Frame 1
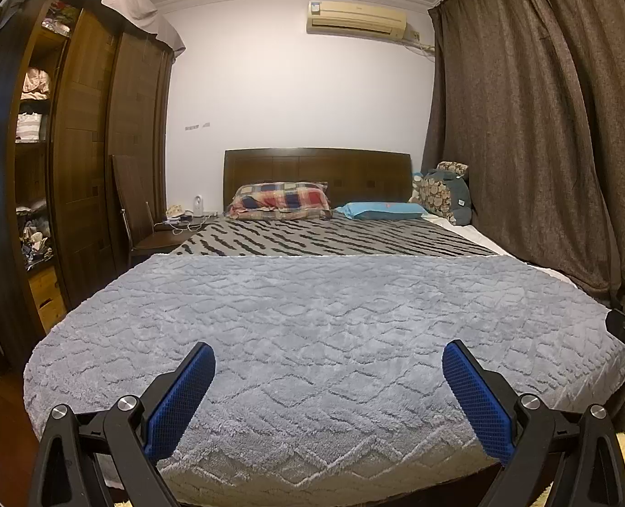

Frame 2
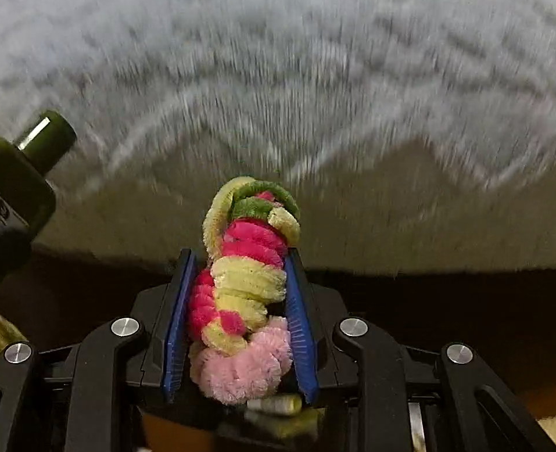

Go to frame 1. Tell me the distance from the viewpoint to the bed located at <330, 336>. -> 19.6 in
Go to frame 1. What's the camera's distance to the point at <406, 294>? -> 26.1 in
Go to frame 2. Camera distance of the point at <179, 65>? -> 6.0 in
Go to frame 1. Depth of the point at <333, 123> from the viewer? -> 81.0 in
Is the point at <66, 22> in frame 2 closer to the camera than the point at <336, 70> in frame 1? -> Yes
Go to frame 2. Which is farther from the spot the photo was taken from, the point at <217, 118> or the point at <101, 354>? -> The point at <217, 118>
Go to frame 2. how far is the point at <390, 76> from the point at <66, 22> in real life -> 8.0 in
